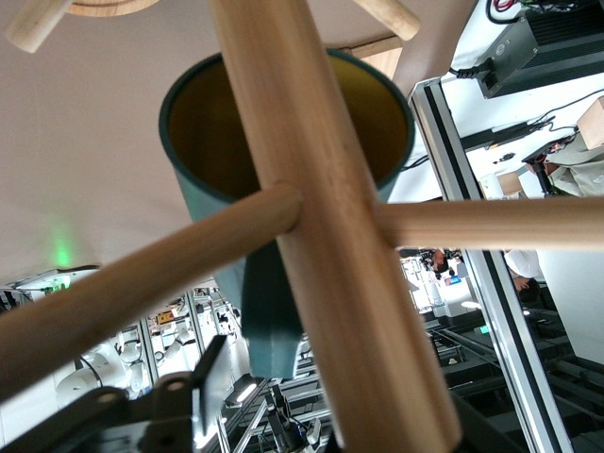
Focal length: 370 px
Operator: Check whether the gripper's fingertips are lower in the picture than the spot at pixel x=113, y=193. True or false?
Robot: True.
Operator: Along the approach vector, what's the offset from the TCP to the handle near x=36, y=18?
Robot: Around 5.6 centimetres to go.
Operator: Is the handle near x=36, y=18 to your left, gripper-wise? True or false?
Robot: True.
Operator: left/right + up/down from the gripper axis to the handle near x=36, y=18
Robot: Move 14.1 centimetres to the left and 17.7 centimetres up.
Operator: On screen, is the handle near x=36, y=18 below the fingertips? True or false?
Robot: False.
